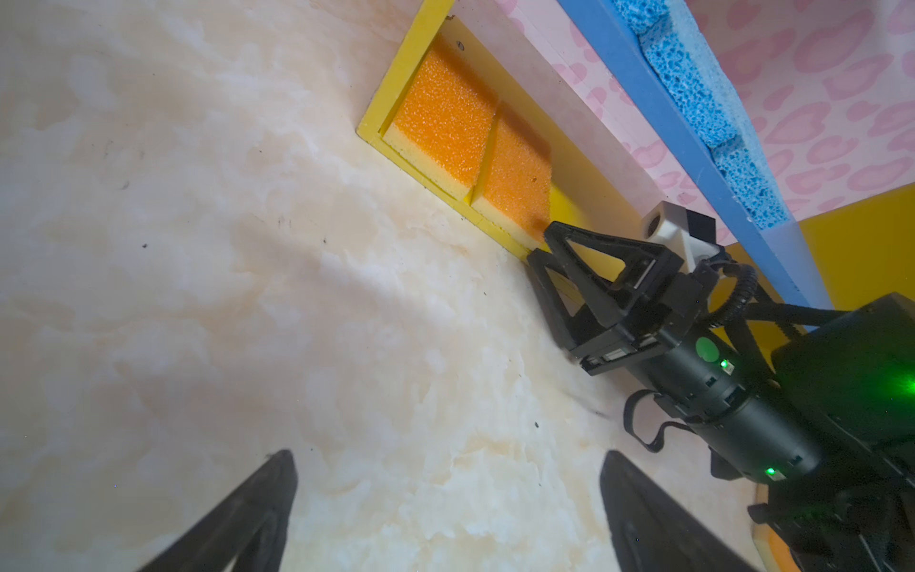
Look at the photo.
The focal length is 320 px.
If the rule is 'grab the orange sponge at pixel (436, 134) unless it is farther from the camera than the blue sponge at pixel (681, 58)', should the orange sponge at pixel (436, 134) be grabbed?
No.

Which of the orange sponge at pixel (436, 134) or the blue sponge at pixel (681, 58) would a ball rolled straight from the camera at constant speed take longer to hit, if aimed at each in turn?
The orange sponge.

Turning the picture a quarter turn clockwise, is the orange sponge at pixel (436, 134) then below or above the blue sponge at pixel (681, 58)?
Above.

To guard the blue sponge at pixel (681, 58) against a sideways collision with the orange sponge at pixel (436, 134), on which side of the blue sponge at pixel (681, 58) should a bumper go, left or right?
Left.

